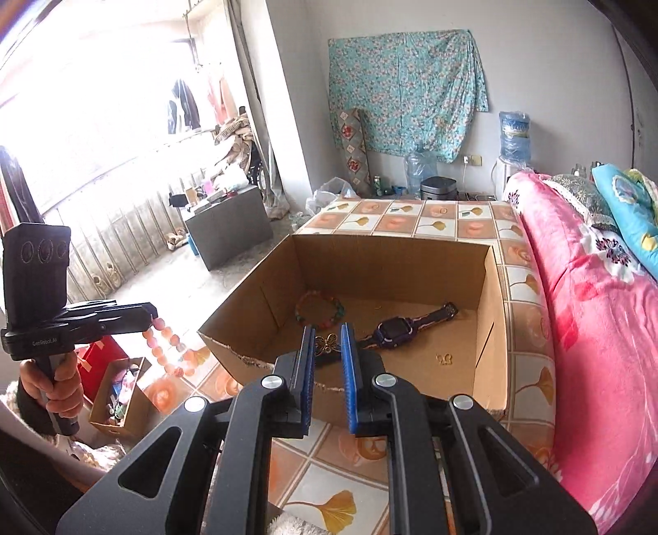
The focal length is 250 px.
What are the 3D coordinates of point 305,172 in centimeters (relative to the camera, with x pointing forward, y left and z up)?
(185.5, 15.8, 77.6)

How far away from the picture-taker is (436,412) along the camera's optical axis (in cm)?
6.9

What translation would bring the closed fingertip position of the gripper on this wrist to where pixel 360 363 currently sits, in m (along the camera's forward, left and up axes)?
(-0.035, -0.012, 0.001)

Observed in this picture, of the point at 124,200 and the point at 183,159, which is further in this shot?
the point at 183,159

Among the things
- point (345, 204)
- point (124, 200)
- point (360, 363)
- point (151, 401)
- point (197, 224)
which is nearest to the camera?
point (360, 363)

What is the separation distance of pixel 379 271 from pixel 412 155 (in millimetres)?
1753

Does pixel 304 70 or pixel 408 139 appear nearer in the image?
pixel 304 70

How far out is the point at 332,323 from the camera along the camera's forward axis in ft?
1.25

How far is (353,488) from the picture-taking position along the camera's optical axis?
0.18 metres

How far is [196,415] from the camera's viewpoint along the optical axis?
0.06 metres

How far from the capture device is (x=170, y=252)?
2127mm

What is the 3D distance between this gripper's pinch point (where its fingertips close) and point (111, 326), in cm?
16.5

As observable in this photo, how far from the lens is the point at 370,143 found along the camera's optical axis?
2014 mm

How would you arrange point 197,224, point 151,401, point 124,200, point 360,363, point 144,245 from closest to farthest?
point 360,363, point 151,401, point 197,224, point 124,200, point 144,245

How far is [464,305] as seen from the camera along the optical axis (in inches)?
13.36

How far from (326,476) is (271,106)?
6.831ft

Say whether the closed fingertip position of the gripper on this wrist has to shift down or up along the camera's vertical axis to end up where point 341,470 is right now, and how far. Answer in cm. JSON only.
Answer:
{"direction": "down", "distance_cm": 16.7}

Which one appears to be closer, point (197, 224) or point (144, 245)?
point (197, 224)

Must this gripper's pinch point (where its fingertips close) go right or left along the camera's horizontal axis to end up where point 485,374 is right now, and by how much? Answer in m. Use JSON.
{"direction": "right", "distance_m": 0.156}

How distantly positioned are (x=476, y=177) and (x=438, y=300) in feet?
6.43

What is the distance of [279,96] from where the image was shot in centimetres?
151.8

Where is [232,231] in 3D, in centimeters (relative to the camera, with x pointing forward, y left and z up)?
(164.0, 63.9, 27.7)

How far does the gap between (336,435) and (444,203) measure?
66.8 cm

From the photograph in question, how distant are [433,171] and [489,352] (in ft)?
6.41

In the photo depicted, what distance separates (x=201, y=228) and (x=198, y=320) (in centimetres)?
61.7

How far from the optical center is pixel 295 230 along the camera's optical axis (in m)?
1.83

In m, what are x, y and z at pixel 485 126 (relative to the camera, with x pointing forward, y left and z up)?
(1.470, -1.261, 1.157)
